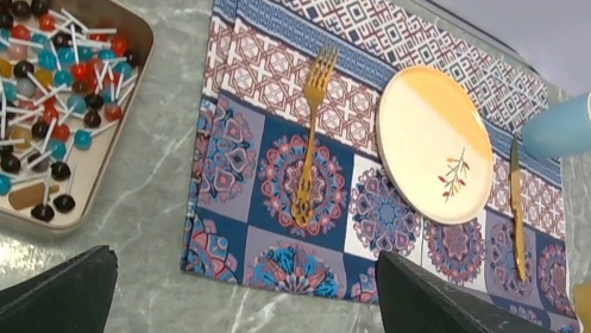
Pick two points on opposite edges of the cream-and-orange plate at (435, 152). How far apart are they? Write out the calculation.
Real size ≈ 20.6 cm
Edge pixels: (399, 73), (469, 220)
Size in pixels = √((469 - 399)² + (220 - 73)²) = 163 px
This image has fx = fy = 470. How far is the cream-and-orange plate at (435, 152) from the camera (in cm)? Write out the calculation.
Depth = focal length × real size / size in pixels = 470 × 20.6 / 163 = 59.4 cm
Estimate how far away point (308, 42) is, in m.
0.525
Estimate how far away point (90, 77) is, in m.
0.380
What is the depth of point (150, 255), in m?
0.392
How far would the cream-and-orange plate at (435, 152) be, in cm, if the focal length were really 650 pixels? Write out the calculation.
Depth = focal length × real size / size in pixels = 650 × 20.6 / 163 = 82.1 cm
